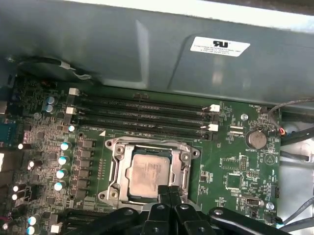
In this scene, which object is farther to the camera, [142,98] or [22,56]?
[142,98]

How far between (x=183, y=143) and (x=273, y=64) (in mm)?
114

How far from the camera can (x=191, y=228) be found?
3.43 inches

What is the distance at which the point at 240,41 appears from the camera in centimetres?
10.3

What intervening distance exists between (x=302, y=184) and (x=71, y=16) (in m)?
0.284

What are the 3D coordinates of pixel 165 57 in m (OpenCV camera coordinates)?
(0.007, -0.042, 0.133)

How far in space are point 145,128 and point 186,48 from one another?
111 mm

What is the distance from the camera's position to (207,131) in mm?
208

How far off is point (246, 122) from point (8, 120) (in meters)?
0.260

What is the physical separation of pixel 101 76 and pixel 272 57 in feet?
0.496

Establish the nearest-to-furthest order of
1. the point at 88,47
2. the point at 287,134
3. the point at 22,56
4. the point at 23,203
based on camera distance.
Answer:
the point at 88,47 < the point at 22,56 < the point at 23,203 < the point at 287,134

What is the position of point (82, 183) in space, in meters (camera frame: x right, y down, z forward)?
(-0.075, 0.066, 0.199)

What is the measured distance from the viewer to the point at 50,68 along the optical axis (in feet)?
0.597

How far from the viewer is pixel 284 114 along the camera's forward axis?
0.769 ft

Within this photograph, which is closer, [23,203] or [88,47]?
[88,47]

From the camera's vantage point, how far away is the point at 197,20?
8.8 centimetres

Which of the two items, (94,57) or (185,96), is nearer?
(94,57)

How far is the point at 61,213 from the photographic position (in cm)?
19.0

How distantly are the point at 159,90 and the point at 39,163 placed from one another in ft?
0.488

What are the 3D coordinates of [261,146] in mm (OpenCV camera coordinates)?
(115, 29, 211)

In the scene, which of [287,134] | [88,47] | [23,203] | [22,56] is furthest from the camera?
[287,134]

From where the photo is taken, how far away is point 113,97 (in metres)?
0.216

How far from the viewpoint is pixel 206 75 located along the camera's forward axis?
15.7 centimetres
